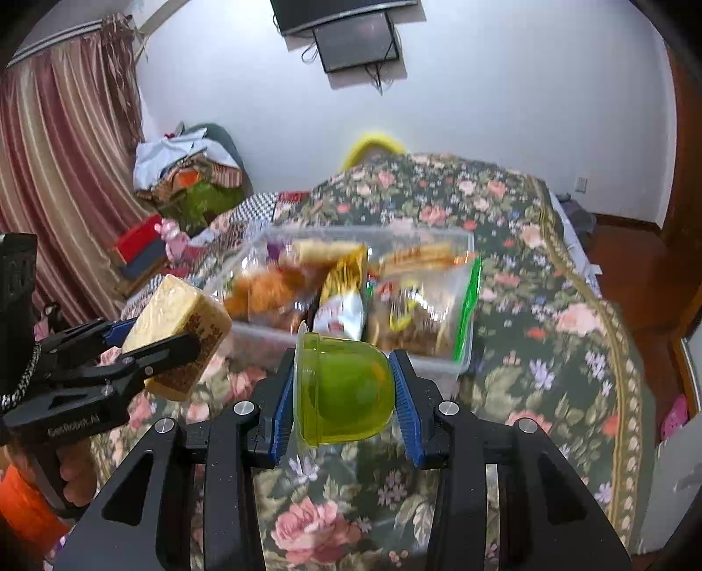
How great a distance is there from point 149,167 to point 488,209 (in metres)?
1.836

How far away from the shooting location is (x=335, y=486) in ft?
0.551

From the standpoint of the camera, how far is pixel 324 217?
0.541 m

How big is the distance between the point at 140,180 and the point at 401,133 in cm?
161.9

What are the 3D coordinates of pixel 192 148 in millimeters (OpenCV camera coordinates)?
(-939, -890, 1327)

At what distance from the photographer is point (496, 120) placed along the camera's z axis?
1.041 meters

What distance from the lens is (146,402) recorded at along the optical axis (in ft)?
0.831

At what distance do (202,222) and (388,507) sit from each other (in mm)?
1651

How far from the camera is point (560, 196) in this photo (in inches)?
42.49

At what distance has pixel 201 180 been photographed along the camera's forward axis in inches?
54.98

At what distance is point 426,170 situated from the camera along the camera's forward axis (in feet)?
1.982

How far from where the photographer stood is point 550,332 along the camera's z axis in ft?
0.660

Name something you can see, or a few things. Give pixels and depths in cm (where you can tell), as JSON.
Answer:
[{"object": "green jelly cup", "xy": [346, 390], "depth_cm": 9.4}, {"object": "orange crumbly snack pack", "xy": [267, 289], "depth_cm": 21.8}, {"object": "zip bag", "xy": [432, 302], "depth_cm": 17.6}, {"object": "striped curtain", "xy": [66, 175]}]

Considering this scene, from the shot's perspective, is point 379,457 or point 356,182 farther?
point 356,182

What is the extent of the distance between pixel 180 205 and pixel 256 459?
5.680 ft

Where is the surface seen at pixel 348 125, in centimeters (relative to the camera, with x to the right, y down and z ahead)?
(2.7, -92.5, 131.0)

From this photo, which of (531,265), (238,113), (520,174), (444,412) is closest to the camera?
(444,412)

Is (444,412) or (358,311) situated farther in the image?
(358,311)
